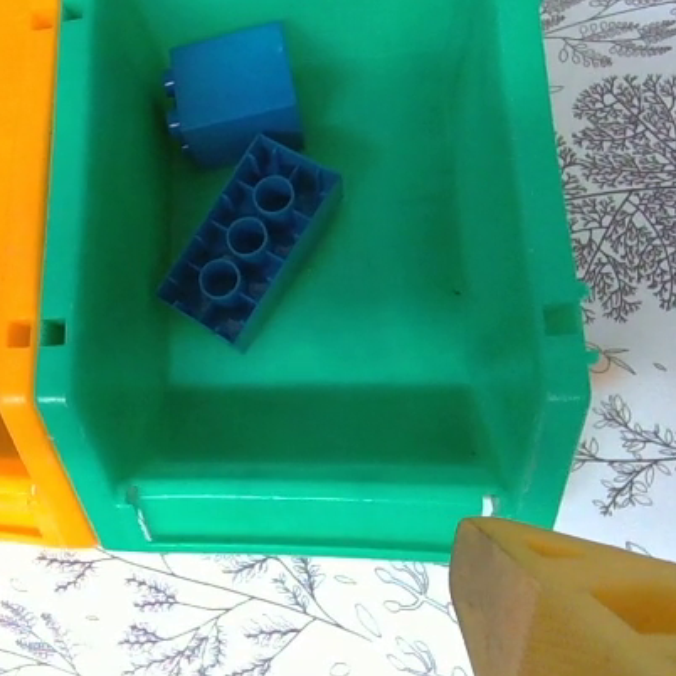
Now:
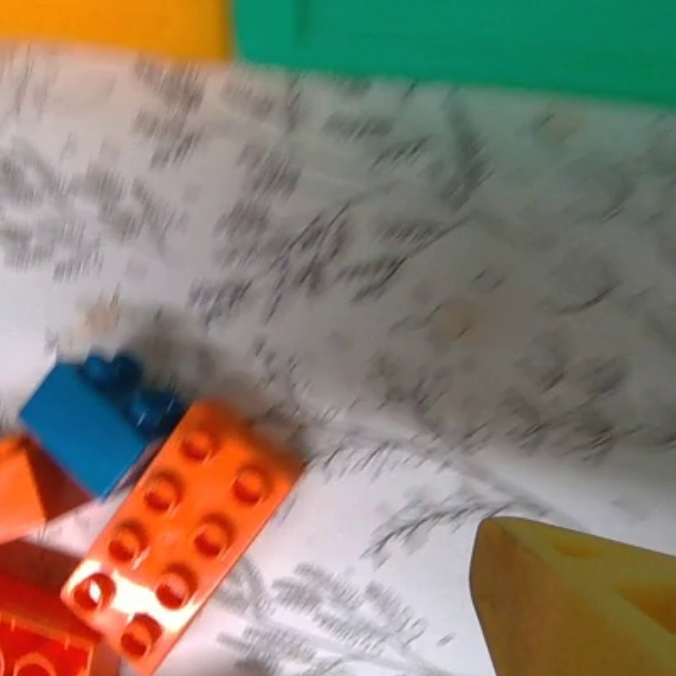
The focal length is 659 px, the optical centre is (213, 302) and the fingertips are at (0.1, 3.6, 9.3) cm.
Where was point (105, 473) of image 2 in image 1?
out of view
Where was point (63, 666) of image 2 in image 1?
out of view
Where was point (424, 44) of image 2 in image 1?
[246, 540]
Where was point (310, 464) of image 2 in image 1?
out of view
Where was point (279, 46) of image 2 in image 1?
[135, 544]
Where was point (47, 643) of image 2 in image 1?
out of view
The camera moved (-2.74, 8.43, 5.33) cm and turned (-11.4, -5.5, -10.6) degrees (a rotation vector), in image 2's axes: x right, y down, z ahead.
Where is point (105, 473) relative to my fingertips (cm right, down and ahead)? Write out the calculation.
In image 1: out of view, so can't triangulate
Depth ≈ 15.5 cm
Right of the camera = (x − centre x) × depth / focal length = (105 − 213) × 15.5 / 659 = -2.5 cm
Down from the camera = (y − centre y) × depth / focal length = (473 − 302) × 15.5 / 659 = 4.0 cm
From the fingertips = (right, down, depth) − fingertips = (-2.5, 4.0, 15.5) − (0.1, 3.6, 9.3) = (-2.6, 0.4, 6.2) cm
Between the fingers? no
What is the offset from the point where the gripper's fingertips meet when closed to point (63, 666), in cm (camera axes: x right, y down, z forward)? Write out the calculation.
In image 1: out of view, so can't triangulate
Depth ≈ 17.2 cm
Right of the camera = (x − centre x) × depth / focal length = (63 − 213) × 17.2 / 659 = -3.9 cm
Down from the camera = (y − centre y) × depth / focal length = (666 − 302) × 17.2 / 659 = 9.5 cm
From the fingertips = (right, down, depth) − fingertips = (-3.9, 9.5, 17.2) − (0.1, 3.6, 9.3) = (-4.0, 5.9, 7.9) cm
Between the fingers? no
